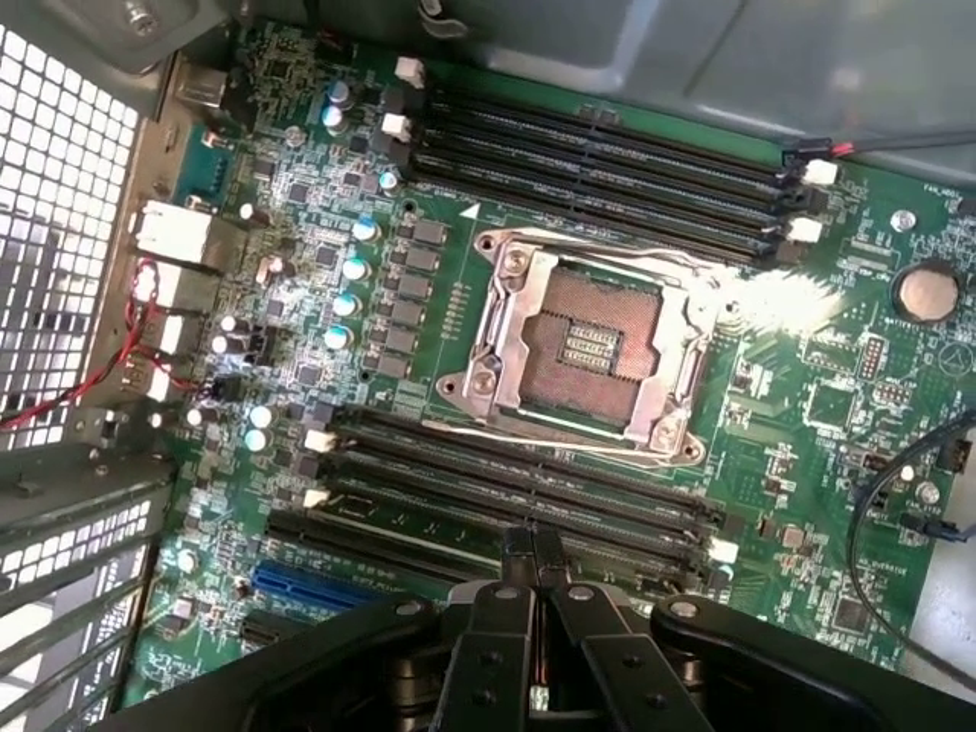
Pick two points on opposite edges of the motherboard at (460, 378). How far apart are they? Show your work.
True size ~ 28.9 cm
Endpoints: (172, 362), (958, 408)
Size in pixels = sqrt((958 - 172)**2 + (408 - 362)**2) = 787 px
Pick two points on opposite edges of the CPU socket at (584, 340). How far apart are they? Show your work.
True size ~ 8.2 cm
Endpoints: (481, 320), (702, 364)
Size in pixels = sqrt((702 - 481)**2 + (364 - 320)**2) = 225 px
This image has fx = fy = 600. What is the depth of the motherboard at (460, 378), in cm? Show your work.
Depth = focal length * true size / size in pixels = 600 * 28.9 / 787 = 22.0 cm
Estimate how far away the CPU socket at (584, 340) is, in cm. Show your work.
Depth = focal length * true size / size in pixels = 600 * 8.2 / 225 = 21.9 cm
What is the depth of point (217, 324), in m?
0.230
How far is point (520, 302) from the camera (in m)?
0.216
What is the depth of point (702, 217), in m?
0.215
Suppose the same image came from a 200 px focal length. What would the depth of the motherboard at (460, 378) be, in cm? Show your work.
Depth = focal length * true size / size in pixels = 200 * 28.9 / 787 = 7.3 cm
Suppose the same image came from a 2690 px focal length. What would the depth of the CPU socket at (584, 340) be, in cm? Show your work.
Depth = focal length * true size / size in pixels = 2690 * 8.2 / 225 = 98.0 cm
